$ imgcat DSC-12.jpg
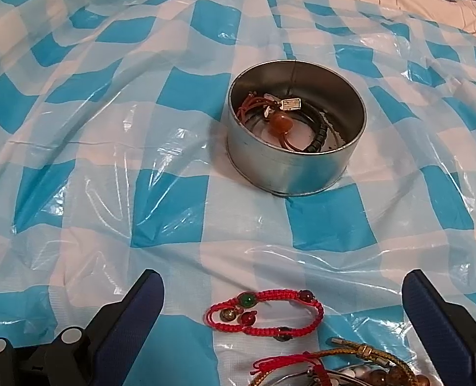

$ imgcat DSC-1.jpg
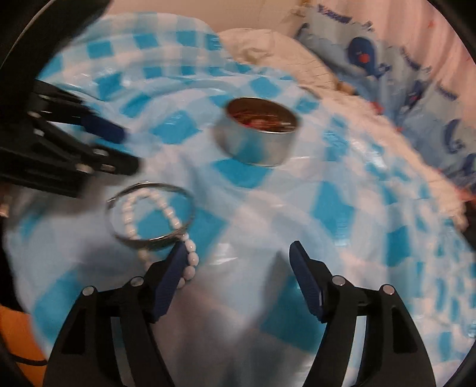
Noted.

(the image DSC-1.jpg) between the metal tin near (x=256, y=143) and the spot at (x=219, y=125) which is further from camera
That's the spot at (x=219, y=125).
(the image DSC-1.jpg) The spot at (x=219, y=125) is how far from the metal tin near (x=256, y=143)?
About 8.3 cm apart.
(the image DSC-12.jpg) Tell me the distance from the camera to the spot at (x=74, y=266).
Roughly 15.9 cm from the viewpoint.
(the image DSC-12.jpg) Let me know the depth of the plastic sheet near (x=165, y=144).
Roughly 21.4 cm.
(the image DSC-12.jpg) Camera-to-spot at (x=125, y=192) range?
I'd say 19.6 cm.
